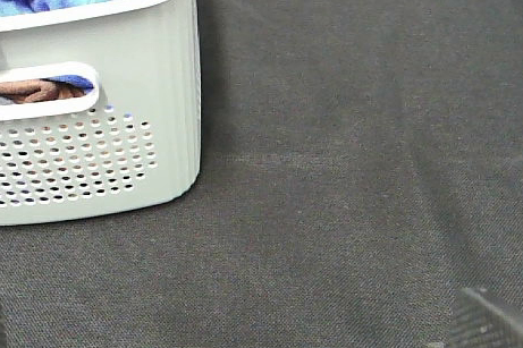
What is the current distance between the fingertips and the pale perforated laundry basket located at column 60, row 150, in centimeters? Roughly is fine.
28 centimeters
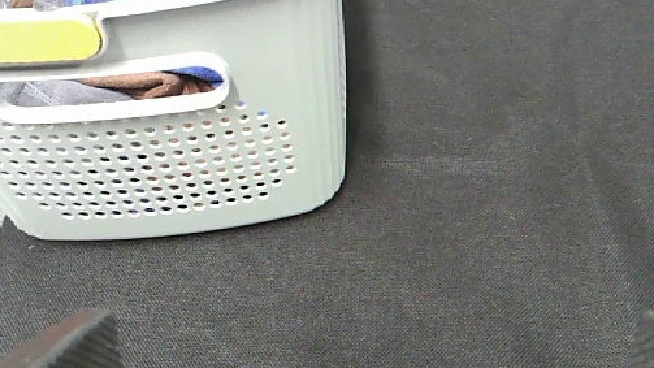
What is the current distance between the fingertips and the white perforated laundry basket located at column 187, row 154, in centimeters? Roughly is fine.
28 centimeters
